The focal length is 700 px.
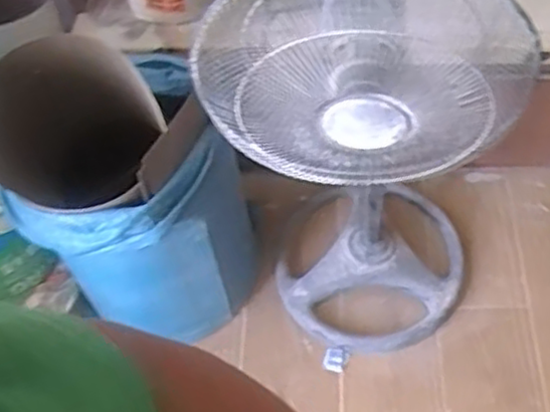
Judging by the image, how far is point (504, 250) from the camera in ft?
4.896

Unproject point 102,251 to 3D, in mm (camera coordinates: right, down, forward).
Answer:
(-250, 64, 1073)

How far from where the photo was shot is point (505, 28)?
72.6 cm

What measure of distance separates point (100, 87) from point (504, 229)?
908 mm

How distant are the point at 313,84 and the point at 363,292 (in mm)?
766

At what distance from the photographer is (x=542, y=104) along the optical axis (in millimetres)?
1352

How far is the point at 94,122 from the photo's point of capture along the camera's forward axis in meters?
1.132

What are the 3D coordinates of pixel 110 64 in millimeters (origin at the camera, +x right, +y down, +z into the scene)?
(-240, -210, 1049)

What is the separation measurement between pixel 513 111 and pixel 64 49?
63.2 cm

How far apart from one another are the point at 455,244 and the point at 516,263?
139mm

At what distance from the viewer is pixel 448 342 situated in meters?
1.397

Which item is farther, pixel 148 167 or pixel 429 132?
pixel 148 167

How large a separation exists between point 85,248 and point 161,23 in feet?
1.570

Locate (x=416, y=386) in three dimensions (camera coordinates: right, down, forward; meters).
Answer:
(0.276, 0.346, 1.364)

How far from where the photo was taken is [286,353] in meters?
1.407

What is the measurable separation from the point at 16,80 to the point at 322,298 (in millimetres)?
717

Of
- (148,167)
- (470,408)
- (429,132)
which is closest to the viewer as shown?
(429,132)

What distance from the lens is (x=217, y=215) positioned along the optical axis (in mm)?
1131

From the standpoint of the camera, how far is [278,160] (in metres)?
0.941

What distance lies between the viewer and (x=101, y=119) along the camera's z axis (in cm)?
113.2

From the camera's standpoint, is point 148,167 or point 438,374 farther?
point 438,374

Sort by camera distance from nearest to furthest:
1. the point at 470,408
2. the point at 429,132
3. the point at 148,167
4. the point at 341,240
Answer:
the point at 429,132
the point at 148,167
the point at 470,408
the point at 341,240
